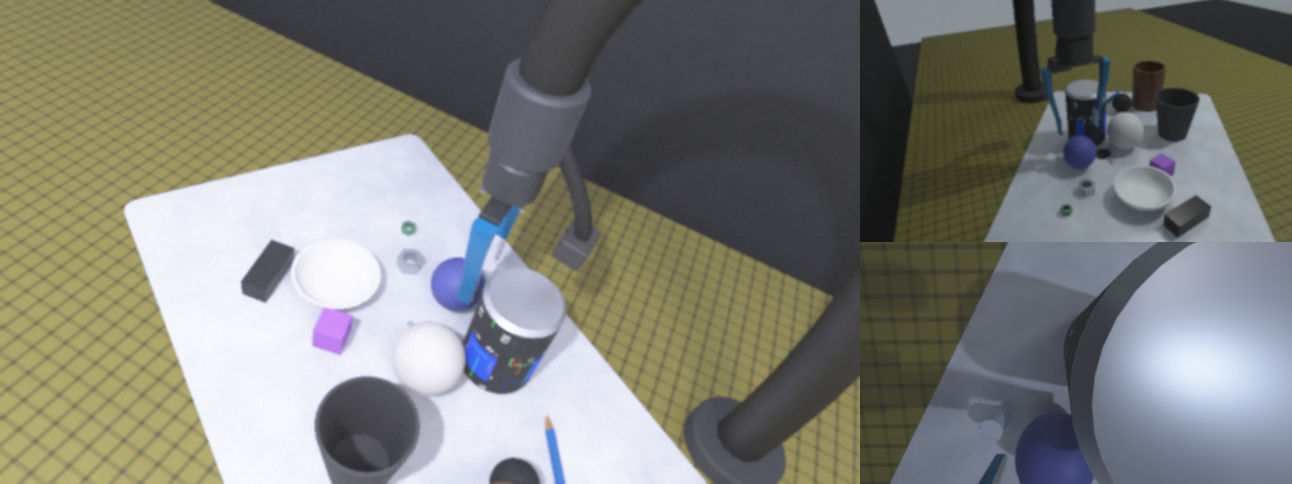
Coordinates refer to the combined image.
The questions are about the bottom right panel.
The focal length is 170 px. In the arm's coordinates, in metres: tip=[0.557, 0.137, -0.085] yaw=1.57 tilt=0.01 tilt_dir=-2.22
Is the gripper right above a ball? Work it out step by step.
Ball: pixel (1051, 452)
Where the gripper would land: (1067, 445)
Gap right in the picture ≈ -0.010 m
Gap up in the picture ≈ -0.002 m
Picture right, in the arm's axes = (cos(yaw), sin(yaw)) = (cos(1.57), sin(1.57)) = (0.001, 1.000)
Picture up, in the arm's axes = (-sin(yaw), cos(yaw)) = (-1.000, 0.001)
Move = gap right * picture right + gap up * picture up = -0.010 * (0.001, 1.000) + (-0.002) * (-1.000, 0.001) = (0.002, -0.010) m
Target = tip + move = (0.557, 0.137) + (0.002, -0.010) = (0.559, 0.127) m
Distance to move = sqrt(0.002^2 + (-0.010)^2) = 0.010 m
Lined up (within 0.02 m)? 0.010 < 0.02, so yes
